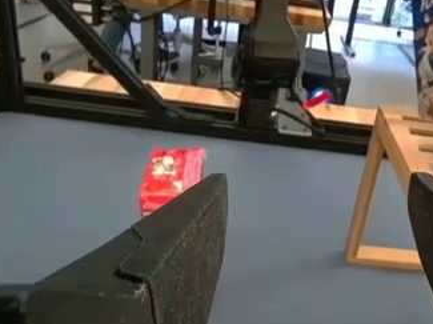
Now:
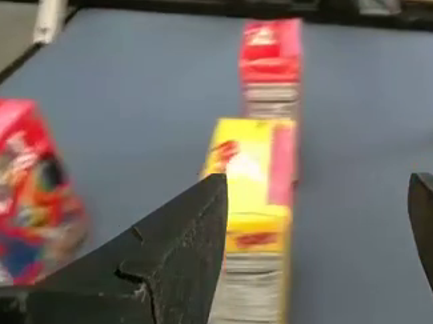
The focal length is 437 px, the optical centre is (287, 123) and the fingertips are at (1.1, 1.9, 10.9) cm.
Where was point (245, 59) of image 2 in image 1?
[145, 189]
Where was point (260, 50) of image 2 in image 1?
[161, 180]
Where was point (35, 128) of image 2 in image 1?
out of view
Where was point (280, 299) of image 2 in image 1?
out of view
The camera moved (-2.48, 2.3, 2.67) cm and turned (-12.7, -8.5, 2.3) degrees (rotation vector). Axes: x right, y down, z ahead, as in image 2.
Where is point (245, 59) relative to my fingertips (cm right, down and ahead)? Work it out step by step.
Same point in image 1: (145, 189)
Lens distortion: small
With the camera's turn undone = (145, 189) rotated by (12.7, 8.5, -2.3) degrees = (216, 95)
Shift in y = 95 - 59 = 36 px
Pixels from centre = 95 - 123 = -28 px
Depth = (focal length * move down - pixels from centre * move ahead) / shift = (437 * 2.3 - (-28) * 2.67) / 36 = (1005.1 - (-74.76)) / 36 = 1079.86 / 36 = 30.0 cm
Right of the camera = (x - centre x) * depth / focal length = (245 - 287) * 30.0 / 437 = -2.9 cm
Down from the camera = (y - centre y) * depth / focal length = (59 - 123) * 30.0 / 437 = -4.4 cm
From the fingertips = (right, down, depth) - fingertips = (-2.9, -4.4, 30.0) - (1.1, 1.9, 10.9) = (-4.0, -6.3, 19.1) cm
Between the fingers? no
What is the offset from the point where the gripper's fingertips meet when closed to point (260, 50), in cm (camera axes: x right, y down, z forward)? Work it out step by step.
Same point in image 1: (161, 180)
Lens distortion: small
With the camera's turn undone = (161, 180) rotated by (12.7, 8.5, -2.3) degrees = (230, 86)
Shift in y = 86 - 50 = 36 px
Pixels from centre = 86 - 123 = -37 px
Depth = (focal length * move down - pixels from centre * move ahead) / shift = (437 * 2.3 - (-37) * 2.67) / 36 = (1005.1 - (-98.79)) / 36 = 1103.89 / 36 = 30.7 cm
Right of the camera = (x - centre x) * depth / focal length = (260 - 287) * 30.7 / 437 = -1.9 cm
Down from the camera = (y - centre y) * depth / focal length = (50 - 123) * 30.7 / 437 = -5.1 cm
From the fingertips = (right, down, depth) - fingertips = (-1.9, -5.1, 30.7) - (1.1, 1.9, 10.9) = (-3.0, -7.0, 19.8) cm
Between the fingers? no
